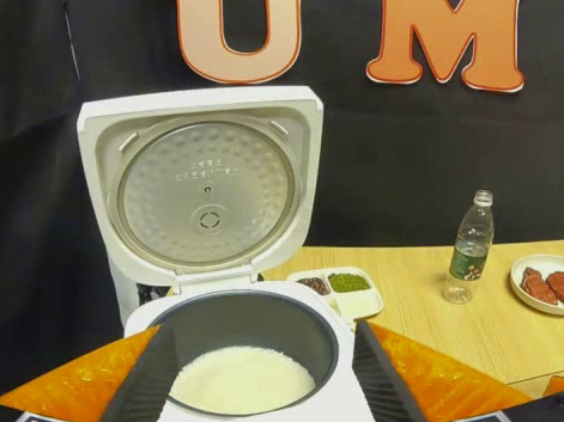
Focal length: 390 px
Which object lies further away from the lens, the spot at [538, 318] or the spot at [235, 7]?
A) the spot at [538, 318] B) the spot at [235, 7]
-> B
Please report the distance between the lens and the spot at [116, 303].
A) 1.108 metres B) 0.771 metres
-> A
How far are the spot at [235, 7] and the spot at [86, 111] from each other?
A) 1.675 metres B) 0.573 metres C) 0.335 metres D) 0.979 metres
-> B
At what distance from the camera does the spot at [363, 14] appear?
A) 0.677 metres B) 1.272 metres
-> A
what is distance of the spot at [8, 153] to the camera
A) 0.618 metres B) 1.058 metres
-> A
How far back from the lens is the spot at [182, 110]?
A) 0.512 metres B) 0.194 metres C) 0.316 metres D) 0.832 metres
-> C
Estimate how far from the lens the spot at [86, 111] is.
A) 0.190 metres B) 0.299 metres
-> B
